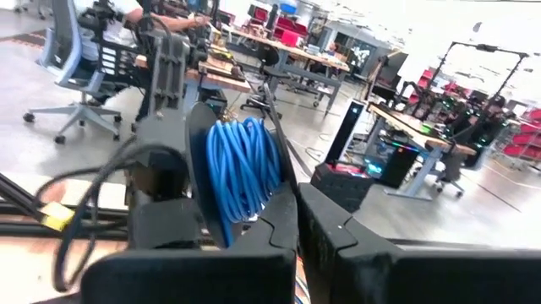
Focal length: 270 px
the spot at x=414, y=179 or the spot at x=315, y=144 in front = The spot at x=414, y=179.
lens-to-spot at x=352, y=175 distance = 7.3 feet.
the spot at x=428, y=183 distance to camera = 12.3 feet.
